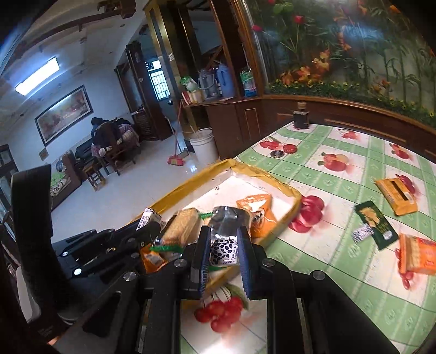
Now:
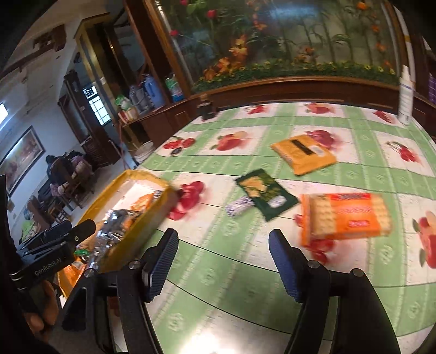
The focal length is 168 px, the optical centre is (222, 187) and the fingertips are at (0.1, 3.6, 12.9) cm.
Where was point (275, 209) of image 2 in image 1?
[386, 241]
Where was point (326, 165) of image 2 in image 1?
[412, 211]
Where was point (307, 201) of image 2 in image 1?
[404, 239]
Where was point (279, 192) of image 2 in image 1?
[387, 226]
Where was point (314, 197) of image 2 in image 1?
[410, 238]
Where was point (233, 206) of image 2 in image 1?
[361, 233]
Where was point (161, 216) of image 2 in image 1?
[285, 225]
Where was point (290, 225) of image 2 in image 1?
[392, 256]
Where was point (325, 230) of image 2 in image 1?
[415, 264]
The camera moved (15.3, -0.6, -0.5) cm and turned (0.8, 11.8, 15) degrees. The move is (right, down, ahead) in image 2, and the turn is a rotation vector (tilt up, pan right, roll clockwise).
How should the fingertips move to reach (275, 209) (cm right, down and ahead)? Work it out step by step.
Match in image 1: (386, 241)
Lens distortion: too large to triangulate
Depth by eye ≈ 19.8 cm
Right of the camera ≈ 6.4 cm
Down from the camera ≈ 2.7 cm
Offset = (right, down, depth) - fingertips = (6.4, 2.7, 19.8) - (0.1, 3.6, 12.9) = (6.3, -0.9, 6.9) cm
Between the fingers? no
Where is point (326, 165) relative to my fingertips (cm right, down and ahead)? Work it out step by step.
Match in image 1: (412, 211)
Lens distortion: too large to triangulate
Depth by eye ≈ 22.0 cm
Right of the camera ≈ 15.8 cm
Down from the camera ≈ -3.4 cm
Offset = (right, down, depth) - fingertips = (15.8, -3.4, 22.0) - (0.1, 3.6, 12.9) = (15.7, -7.0, 9.1) cm
Between the fingers? no
